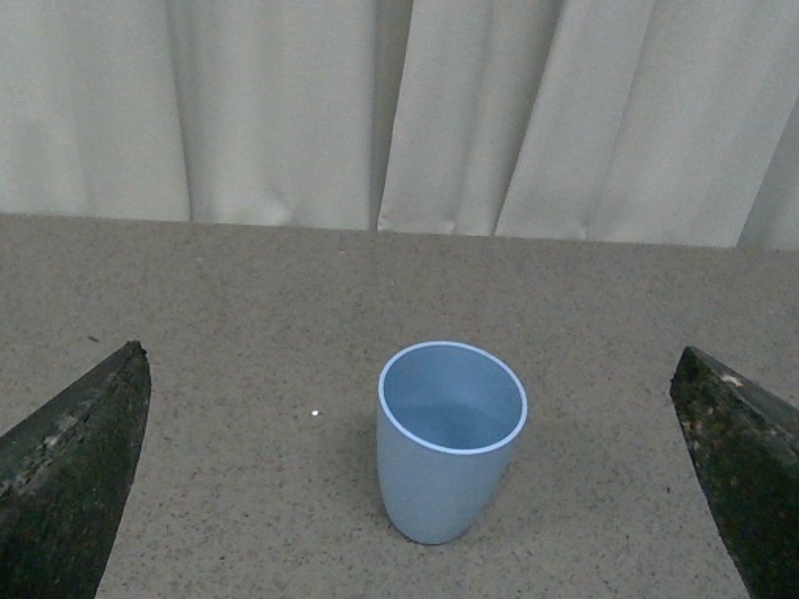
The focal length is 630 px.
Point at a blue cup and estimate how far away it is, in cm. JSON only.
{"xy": [452, 414], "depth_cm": 38.8}
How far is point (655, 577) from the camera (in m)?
0.363
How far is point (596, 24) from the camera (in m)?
0.536
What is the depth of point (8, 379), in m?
0.460
